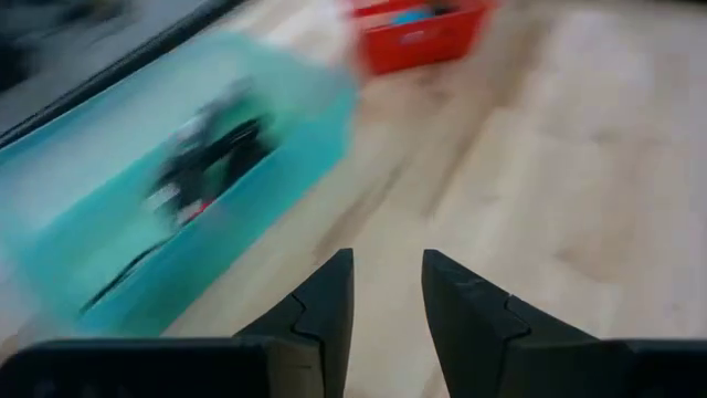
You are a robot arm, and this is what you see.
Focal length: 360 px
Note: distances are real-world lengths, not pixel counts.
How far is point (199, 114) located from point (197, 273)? 7.7 inches
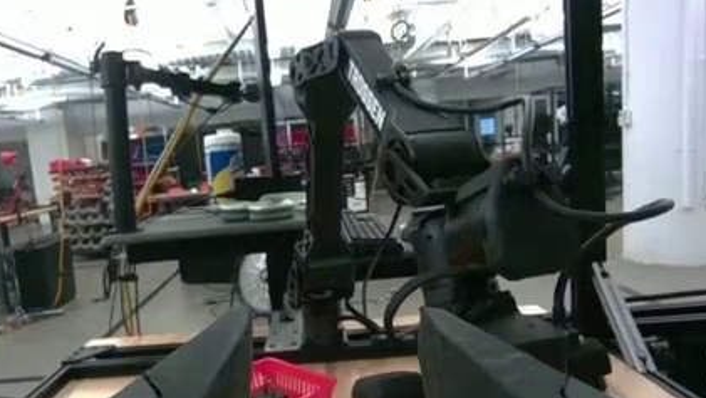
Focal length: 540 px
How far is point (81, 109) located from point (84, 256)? 55.2 inches
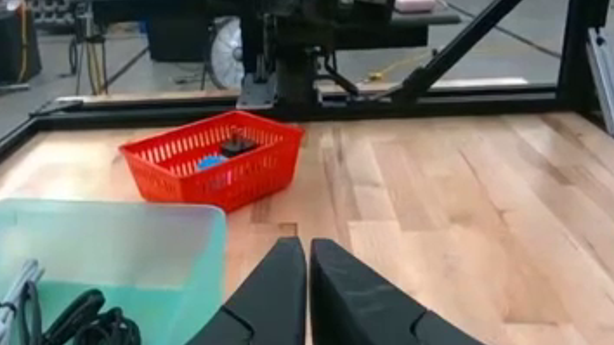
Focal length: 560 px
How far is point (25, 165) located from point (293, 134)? 12.5 inches
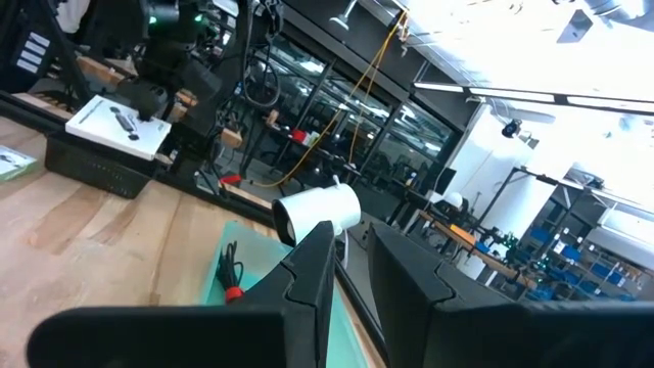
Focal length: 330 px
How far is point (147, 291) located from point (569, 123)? 198.2 inches
